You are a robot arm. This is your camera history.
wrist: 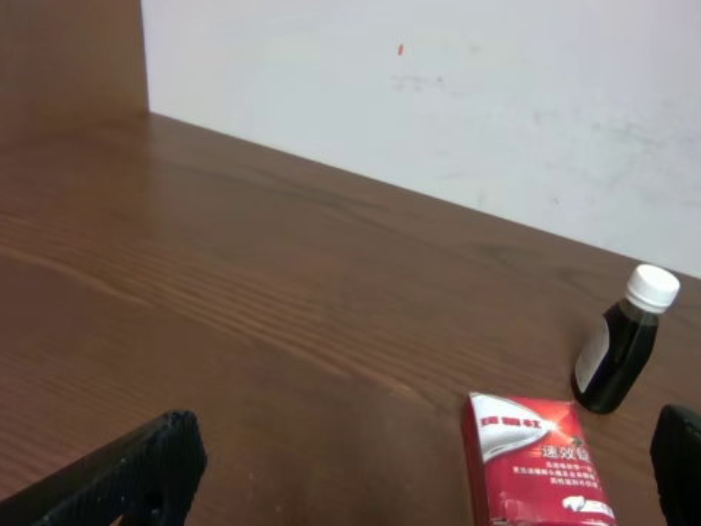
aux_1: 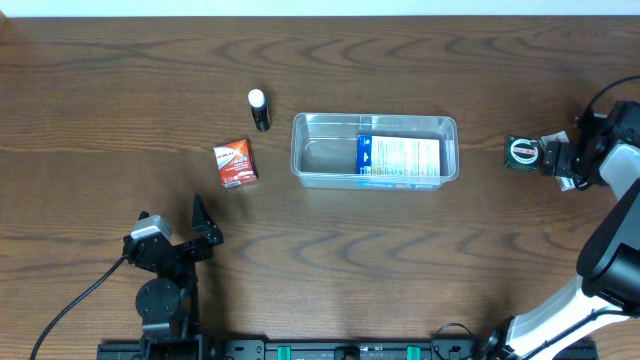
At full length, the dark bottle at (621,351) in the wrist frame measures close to 0.116 m.
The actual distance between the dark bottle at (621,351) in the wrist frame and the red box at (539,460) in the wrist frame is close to 0.112 m.
